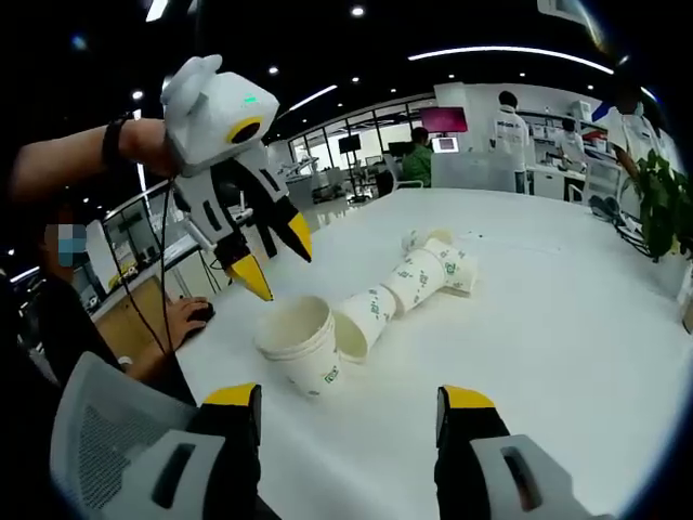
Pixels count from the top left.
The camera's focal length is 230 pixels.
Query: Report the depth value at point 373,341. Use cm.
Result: 24.6 centimetres
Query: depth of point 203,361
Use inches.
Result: 12.1 inches
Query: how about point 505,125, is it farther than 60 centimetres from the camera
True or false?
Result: true
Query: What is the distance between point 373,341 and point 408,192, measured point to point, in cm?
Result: 97.2 centimetres
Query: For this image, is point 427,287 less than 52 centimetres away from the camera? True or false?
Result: true
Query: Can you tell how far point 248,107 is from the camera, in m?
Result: 0.103 metres
